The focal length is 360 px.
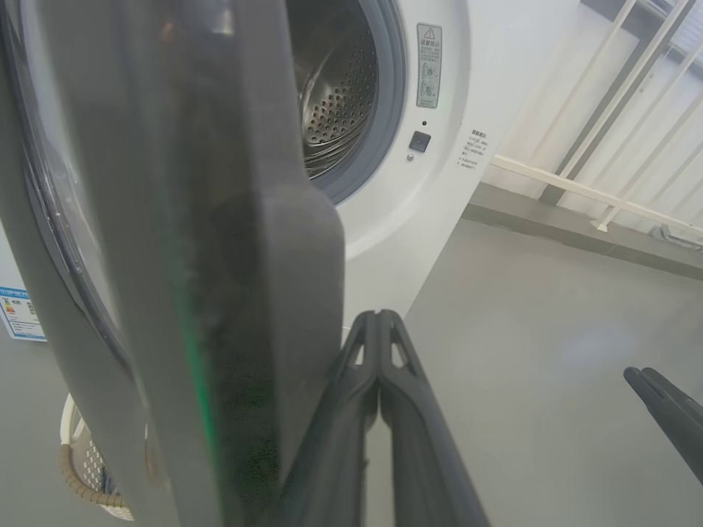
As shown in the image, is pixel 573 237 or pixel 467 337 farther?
pixel 573 237

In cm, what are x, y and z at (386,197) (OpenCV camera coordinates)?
(4.3, -8.3, 45.9)

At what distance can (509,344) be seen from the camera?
0.91 m

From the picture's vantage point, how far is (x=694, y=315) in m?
1.37

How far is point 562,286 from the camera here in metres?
1.23

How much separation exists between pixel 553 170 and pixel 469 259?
0.57 m

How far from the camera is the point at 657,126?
3.974 ft

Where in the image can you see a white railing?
(653, 146)

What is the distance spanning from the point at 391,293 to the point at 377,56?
0.32m

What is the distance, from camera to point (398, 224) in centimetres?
47.9

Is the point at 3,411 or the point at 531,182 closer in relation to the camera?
the point at 3,411

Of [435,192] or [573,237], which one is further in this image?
[573,237]

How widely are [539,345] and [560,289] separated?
369mm

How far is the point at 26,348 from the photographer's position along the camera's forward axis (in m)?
0.58

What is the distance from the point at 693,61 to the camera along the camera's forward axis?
111.5 cm

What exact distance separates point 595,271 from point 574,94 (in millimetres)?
720

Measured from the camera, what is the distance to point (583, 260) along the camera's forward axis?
146.5 cm

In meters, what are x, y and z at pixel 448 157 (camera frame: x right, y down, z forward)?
(0.113, -0.125, 0.418)
